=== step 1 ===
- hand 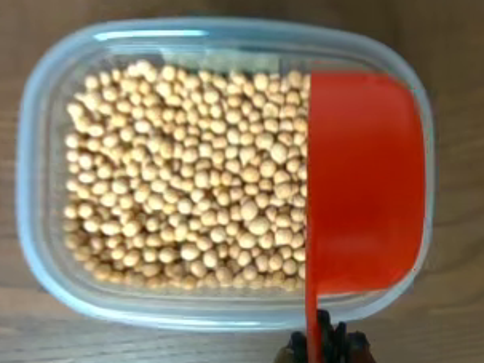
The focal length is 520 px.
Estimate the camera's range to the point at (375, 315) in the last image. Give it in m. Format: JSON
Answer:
{"value_m": 0.272}
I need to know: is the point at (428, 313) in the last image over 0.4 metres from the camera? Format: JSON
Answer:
{"value": false}
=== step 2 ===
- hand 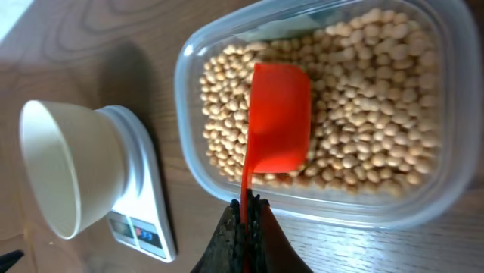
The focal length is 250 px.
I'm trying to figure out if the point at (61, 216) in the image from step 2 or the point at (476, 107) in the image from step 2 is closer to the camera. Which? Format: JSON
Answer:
{"value": "point at (476, 107) in the image from step 2"}
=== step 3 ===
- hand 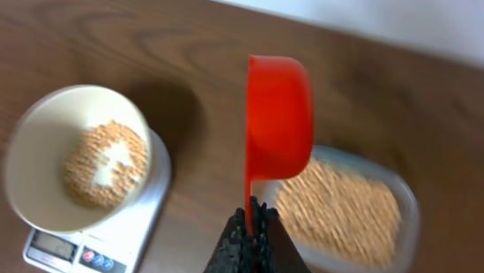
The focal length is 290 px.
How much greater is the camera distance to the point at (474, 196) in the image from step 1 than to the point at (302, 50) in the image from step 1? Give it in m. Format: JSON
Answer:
{"value_m": 0.062}
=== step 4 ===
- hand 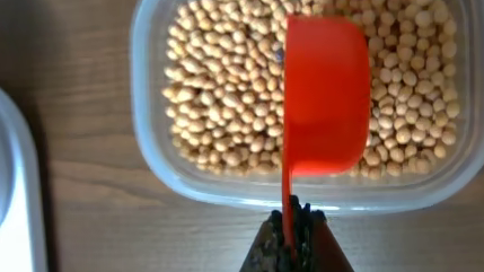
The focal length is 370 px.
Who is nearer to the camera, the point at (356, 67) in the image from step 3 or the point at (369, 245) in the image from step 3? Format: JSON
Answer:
{"value": "point at (369, 245) in the image from step 3"}
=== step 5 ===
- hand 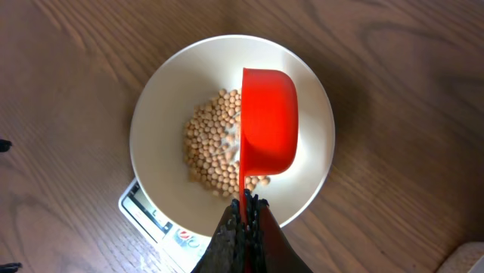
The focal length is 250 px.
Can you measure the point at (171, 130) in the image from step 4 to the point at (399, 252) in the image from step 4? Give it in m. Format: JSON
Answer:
{"value_m": 0.151}
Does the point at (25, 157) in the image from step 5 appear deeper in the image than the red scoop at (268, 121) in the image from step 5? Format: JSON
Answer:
{"value": true}
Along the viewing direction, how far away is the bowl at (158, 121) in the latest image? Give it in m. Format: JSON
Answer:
{"value_m": 0.232}
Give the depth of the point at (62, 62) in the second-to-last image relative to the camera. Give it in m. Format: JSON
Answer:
{"value_m": 0.286}
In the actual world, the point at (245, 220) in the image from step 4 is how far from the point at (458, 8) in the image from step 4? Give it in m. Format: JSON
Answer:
{"value_m": 0.176}
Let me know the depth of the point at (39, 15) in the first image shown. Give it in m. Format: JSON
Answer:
{"value_m": 0.277}
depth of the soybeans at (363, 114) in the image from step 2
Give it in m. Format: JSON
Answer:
{"value_m": 0.127}
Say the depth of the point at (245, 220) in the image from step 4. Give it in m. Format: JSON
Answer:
{"value_m": 0.247}
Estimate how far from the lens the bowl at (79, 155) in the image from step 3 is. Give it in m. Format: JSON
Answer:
{"value_m": 0.383}
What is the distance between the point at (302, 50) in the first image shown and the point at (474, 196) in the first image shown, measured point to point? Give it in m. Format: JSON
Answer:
{"value_m": 0.135}
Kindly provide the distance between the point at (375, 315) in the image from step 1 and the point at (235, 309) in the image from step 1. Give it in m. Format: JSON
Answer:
{"value_m": 0.099}
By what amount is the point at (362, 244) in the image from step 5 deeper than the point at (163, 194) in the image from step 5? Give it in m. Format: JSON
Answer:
{"value_m": 0.051}
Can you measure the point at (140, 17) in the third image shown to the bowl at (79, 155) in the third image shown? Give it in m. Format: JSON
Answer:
{"value_m": 0.251}
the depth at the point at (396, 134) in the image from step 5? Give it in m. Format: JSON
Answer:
{"value_m": 0.273}
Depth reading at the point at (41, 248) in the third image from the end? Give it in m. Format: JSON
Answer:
{"value_m": 0.381}
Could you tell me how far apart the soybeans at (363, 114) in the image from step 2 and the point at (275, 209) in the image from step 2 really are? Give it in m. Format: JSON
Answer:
{"value_m": 0.073}
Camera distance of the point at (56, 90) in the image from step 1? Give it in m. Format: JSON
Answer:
{"value_m": 0.208}
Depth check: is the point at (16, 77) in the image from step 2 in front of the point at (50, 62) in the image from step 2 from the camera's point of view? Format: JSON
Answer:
{"value": false}
